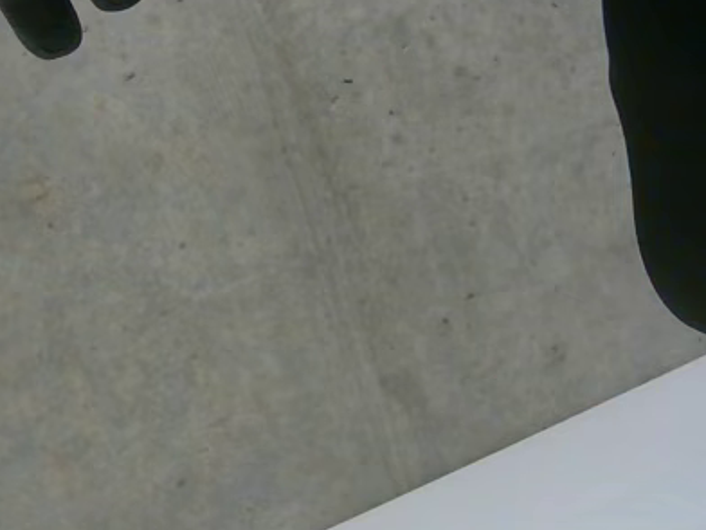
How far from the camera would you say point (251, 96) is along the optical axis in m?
0.697

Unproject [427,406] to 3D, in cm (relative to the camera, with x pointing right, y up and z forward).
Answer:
(7.8, -14.8, 76.5)

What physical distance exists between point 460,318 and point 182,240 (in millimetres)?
305

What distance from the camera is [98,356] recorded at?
0.666 metres

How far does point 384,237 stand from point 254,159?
157mm

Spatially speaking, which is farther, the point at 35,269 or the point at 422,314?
the point at 422,314

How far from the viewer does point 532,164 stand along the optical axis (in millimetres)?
790

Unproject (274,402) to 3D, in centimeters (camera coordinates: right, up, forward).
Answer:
(-7.9, -13.7, 71.7)

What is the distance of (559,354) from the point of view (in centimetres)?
80.8

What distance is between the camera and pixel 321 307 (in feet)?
2.385

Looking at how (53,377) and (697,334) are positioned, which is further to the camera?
(697,334)

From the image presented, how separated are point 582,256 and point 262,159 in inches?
14.97

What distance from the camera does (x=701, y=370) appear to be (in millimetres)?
829

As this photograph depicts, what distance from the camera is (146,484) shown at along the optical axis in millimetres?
684

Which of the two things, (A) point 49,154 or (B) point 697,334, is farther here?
(B) point 697,334

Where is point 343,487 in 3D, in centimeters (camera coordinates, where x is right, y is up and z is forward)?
(-1.1, -22.6, 74.1)

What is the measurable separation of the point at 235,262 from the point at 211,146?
0.116 metres

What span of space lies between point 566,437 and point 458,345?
147 mm

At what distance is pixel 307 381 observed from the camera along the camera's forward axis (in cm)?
72.6

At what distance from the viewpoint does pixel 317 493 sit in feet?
2.407

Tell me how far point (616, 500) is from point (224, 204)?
445 millimetres
